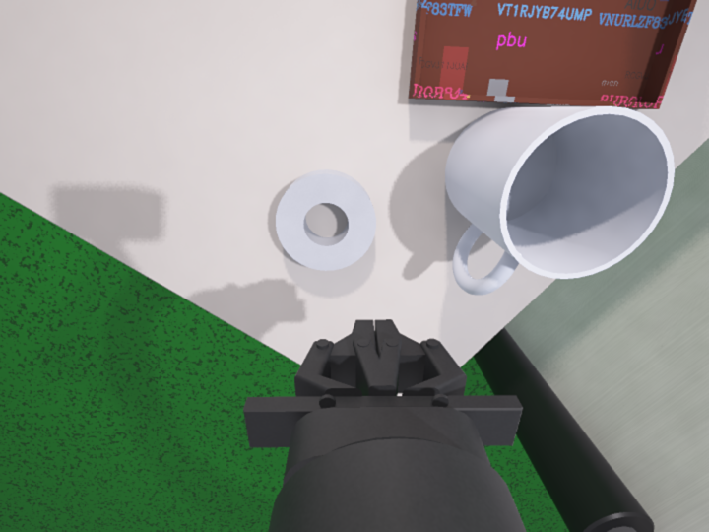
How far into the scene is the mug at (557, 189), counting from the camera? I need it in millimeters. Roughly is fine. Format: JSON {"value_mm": 255}
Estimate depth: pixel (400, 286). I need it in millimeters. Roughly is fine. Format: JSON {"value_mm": 297}
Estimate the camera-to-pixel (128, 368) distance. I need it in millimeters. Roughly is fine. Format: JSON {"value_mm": 1062}
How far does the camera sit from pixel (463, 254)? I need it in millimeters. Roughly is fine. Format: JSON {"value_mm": 252}
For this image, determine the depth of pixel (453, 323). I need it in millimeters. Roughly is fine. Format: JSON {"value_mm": 314}
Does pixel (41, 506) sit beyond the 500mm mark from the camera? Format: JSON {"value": true}
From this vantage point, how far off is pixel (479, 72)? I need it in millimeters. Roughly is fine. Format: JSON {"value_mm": 233}
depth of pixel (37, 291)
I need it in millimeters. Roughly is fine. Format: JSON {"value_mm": 950}
